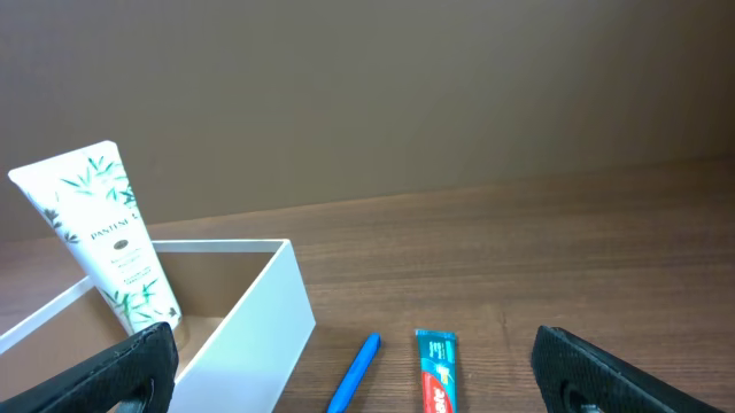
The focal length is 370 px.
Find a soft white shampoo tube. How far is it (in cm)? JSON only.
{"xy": [75, 184], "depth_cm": 29.6}
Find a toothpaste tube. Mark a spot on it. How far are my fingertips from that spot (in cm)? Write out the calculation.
Where the fingertips would meet: at (363, 341), depth ≈ 9.5 cm
Toothpaste tube: at (438, 342), depth ≈ 31.7 cm
Forward = object depth − fingertip depth = 31.7 − 9.5 = 22.2 cm
Right of the fingertips ≈ 6.3 cm
Down from the fingertips ≈ 8.3 cm
Distance = √(forward² + right² + down²) = √(22.2² + 6.3² + 8.3²) = 24.5 cm
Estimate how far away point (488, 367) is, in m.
0.30
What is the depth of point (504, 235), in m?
0.46
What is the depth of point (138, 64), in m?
0.56
